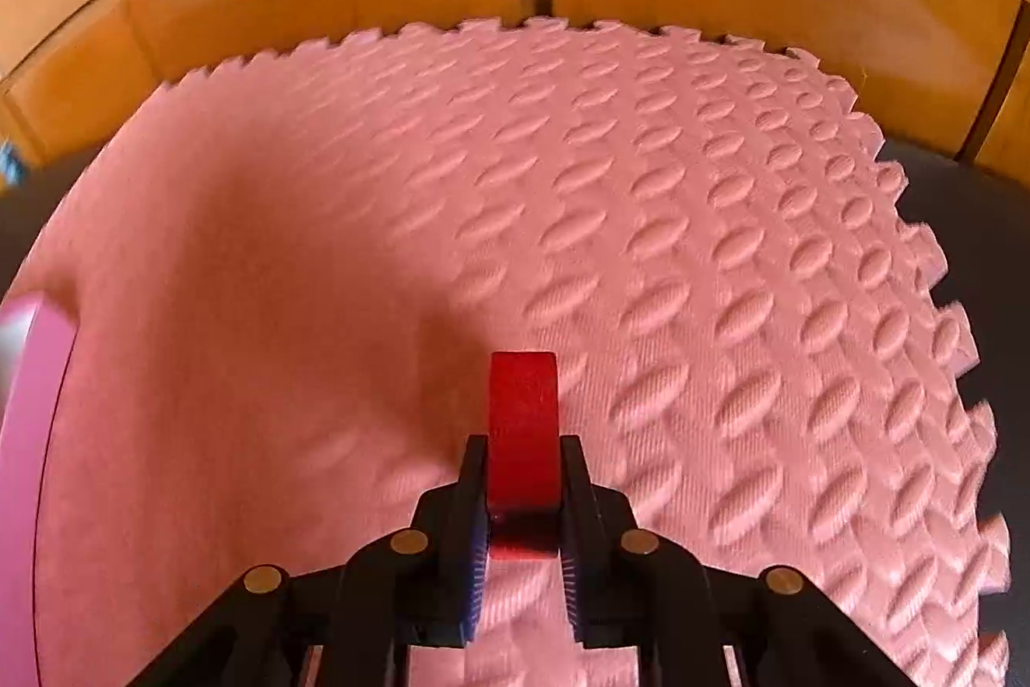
Input: How far should the jaws open to grab the red block at (523, 425)? Use inches. Reply in plain English.
Output: 0.6 inches, roughly.
Input: What's the camera's distance to the pink foam mat at (455, 215)? Use inches. Reply in plain English.
Output: Close to 7.3 inches.
